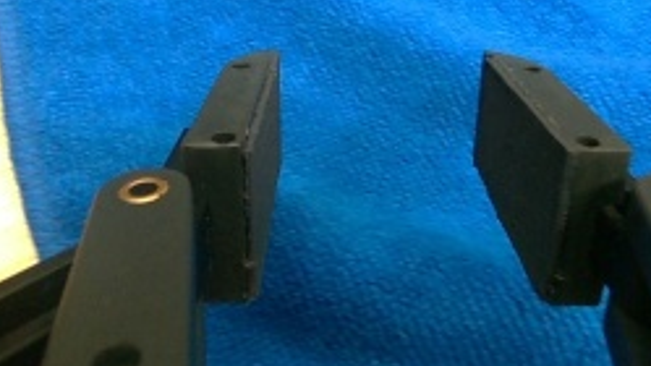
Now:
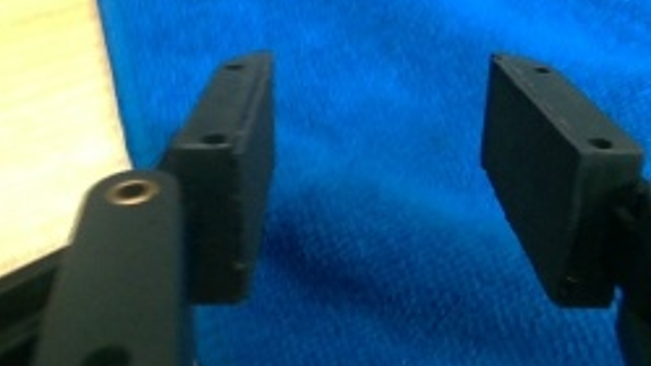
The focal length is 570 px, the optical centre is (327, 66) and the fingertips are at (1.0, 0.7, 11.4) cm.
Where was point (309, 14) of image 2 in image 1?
[219, 7]
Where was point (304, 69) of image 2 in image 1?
[211, 65]
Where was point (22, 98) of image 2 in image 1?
out of view
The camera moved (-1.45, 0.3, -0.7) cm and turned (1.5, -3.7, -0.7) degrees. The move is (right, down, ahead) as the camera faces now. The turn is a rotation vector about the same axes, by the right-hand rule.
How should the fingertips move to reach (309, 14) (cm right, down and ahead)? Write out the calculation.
Match in image 1: (219, 7)
Lens distortion: small
Without the rotation = (219, 7) rotated by (-1.5, 3.7, 0.7) degrees = (258, 21)
Parallax in x = 258 - 309 = -51 px
Pixels from centre = 258 - 327 = -69 px
Depth = (focal length * move right - pixels from centre * move ahead) / parallax = (570 * (-1.45) - (-69) * (-0.7)) / (-51) = (-826.5 - 48.3) / (-51) = -874.8 / (-51) = 17.2 cm
Right of the camera = (x - centre x) * depth / focal length = (309 - 327) * 17.2 / 570 = -0.5 cm
Down from the camera = (y - centre y) * depth / focal length = (14 - 66) * 17.2 / 570 = -1.6 cm
From the fingertips = (right, down, depth) - fingertips = (-0.5, -1.6, 17.2) - (1.0, 0.7, 11.4) = (-1.5, -2.3, 5.8) cm
Between the fingers? no
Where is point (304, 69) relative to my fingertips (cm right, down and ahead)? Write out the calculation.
Match in image 1: (211, 65)
Lens distortion: small
Without the rotation = (211, 65) rotated by (-1.5, 3.7, 0.7) degrees = (249, 79)
Parallax in x = 249 - 304 = -55 px
Pixels from centre = 249 - 327 = -78 px
Depth = (focal length * move right - pixels from centre * move ahead) / parallax = (570 * (-1.45) - (-78) * (-0.7)) / (-55) = (-826.5 - 54.6) / (-55) = -881.1 / (-55) = 16.0 cm
Right of the camera = (x - centre x) * depth / focal length = (304 - 327) * 16.0 / 570 = -0.6 cm
Down from the camera = (y - centre y) * depth / focal length = (69 - 66) * 16.0 / 570 = 0.1 cm
From the fingertips = (right, down, depth) - fingertips = (-0.6, 0.1, 16.0) - (1.0, 0.7, 11.4) = (-1.6, -0.6, 4.6) cm
Between the fingers? no
